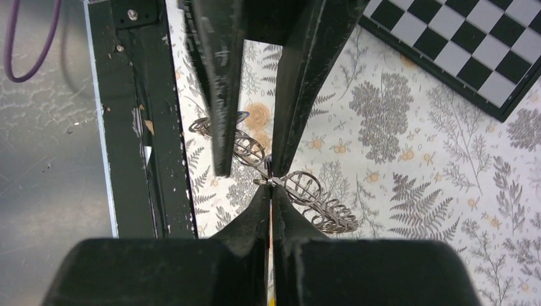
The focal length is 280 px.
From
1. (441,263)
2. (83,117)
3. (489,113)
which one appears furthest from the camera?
(83,117)

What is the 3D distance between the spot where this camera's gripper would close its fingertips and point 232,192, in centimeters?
27.2

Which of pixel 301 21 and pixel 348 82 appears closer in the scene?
pixel 301 21

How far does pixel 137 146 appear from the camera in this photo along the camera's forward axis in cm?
42.1

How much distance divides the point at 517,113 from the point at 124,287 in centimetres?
51.1

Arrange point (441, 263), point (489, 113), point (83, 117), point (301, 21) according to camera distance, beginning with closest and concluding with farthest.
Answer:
point (441, 263), point (301, 21), point (489, 113), point (83, 117)

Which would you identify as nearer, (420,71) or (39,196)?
(420,71)

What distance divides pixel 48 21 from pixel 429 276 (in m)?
0.599

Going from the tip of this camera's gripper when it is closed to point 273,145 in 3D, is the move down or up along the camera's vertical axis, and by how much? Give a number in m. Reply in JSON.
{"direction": "up", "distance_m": 0.024}

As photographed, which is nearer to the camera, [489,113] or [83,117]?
[489,113]

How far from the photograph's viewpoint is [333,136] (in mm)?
403

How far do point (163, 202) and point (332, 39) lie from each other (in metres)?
0.387

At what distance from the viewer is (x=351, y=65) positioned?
0.402 meters

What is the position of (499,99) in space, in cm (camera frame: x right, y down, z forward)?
(30.5, -7.7, 36.7)

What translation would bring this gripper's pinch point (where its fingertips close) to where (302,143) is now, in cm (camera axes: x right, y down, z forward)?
(4.4, -3.8, 25.7)

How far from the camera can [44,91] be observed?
0.435 metres

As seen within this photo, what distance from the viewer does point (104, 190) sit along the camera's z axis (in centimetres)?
42.5

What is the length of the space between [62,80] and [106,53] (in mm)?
84

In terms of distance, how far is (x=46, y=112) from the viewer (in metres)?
0.434

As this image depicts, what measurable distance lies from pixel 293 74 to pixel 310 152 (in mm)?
296

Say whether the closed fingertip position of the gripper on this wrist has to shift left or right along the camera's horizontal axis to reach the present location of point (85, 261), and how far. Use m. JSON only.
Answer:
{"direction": "left", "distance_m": 0.021}

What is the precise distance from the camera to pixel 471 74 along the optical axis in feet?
1.214

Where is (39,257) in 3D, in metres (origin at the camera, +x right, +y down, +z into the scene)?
(-0.370, 0.161, 0.433)

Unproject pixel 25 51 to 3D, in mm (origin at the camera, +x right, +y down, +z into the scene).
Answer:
(-397, -168, 438)

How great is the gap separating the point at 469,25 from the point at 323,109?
226 millimetres

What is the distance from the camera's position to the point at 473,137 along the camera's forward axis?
388mm

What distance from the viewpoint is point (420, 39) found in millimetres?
375
